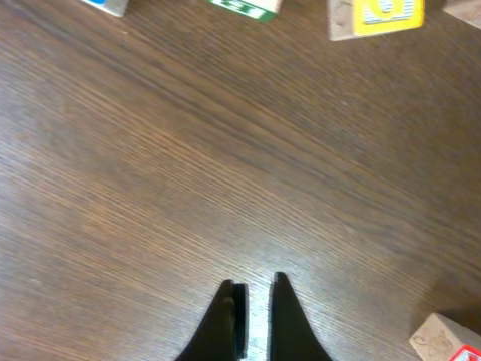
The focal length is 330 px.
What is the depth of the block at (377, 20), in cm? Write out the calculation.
Real size ≈ 4.2 cm
Endpoints: (329, 20), (423, 20)
Apparent size = 423 - 329 = 94 px
Depth = focal length * real size / apparent size = 330 * 4.2 / 94 = 14.7 cm
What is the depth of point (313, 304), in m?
0.22
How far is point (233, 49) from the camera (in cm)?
16.4
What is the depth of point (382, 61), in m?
0.17
